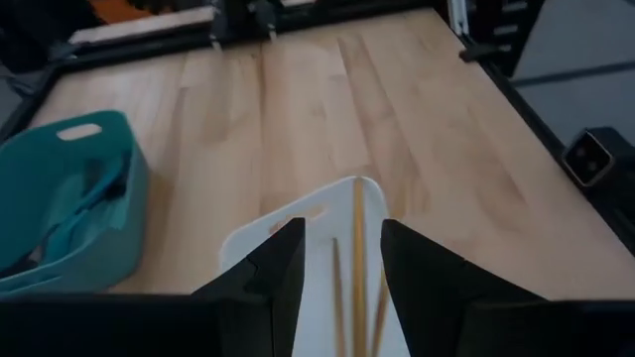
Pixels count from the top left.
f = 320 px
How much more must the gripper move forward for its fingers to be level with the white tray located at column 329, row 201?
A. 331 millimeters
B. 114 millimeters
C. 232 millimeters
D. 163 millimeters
D
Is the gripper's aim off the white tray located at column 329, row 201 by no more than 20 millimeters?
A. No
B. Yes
A
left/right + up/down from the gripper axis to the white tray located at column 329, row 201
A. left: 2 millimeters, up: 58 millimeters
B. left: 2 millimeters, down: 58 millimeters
B
